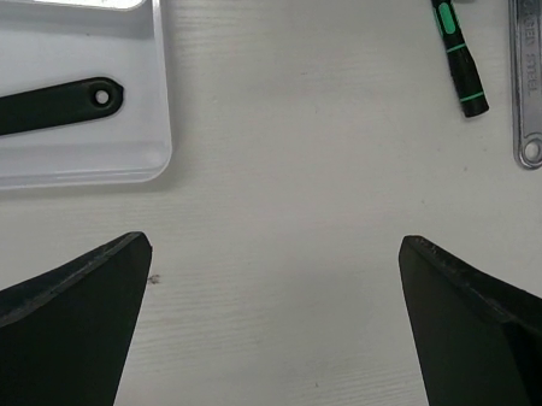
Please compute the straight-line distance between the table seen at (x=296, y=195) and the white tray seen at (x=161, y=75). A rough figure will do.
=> 12 cm
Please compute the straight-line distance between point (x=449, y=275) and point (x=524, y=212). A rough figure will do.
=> 28 cm
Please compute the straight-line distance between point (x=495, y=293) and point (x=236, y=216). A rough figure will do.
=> 24 cm
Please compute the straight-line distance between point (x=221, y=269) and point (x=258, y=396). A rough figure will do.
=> 10 cm
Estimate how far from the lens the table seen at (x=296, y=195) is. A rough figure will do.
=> 32 cm
